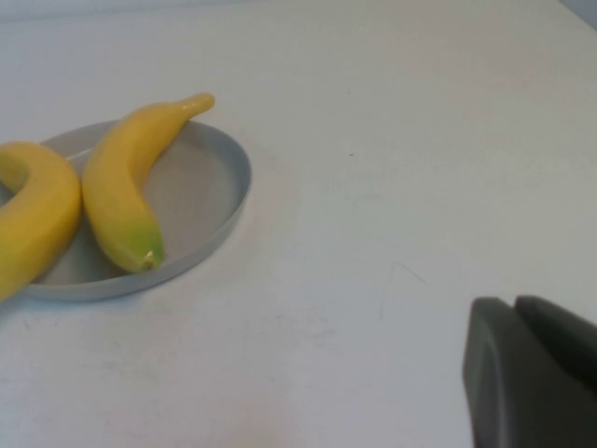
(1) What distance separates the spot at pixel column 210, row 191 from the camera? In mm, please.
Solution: about 399 millimeters
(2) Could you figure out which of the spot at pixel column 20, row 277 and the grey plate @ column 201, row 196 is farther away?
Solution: the grey plate @ column 201, row 196
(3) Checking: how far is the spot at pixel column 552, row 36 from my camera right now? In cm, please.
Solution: about 57.1 centimeters
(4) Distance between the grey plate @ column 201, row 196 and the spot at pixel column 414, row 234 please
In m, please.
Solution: about 0.150 meters
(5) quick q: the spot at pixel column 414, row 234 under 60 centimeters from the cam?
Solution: yes
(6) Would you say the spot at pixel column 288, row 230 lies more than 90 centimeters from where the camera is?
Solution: no
